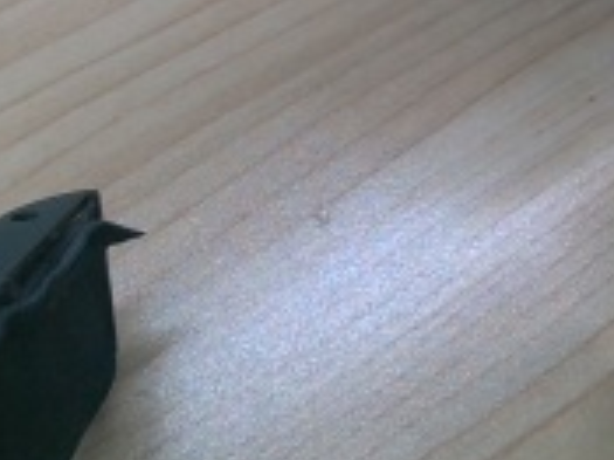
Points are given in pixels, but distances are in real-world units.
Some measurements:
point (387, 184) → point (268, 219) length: 20 mm.
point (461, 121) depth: 131 mm.
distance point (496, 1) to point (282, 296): 73 mm.
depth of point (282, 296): 115 mm.
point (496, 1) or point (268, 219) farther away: Point (496, 1).
